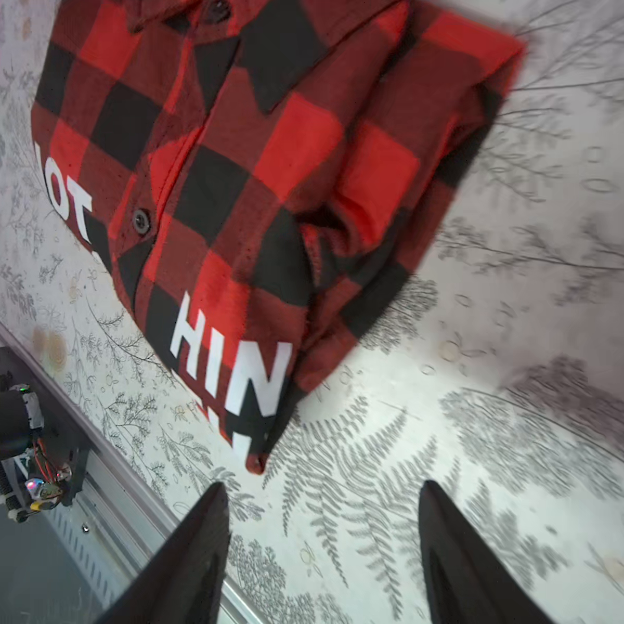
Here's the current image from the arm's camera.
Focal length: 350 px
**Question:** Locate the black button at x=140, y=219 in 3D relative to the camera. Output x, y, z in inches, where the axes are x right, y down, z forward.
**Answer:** -3.9, -1.7, 7.3

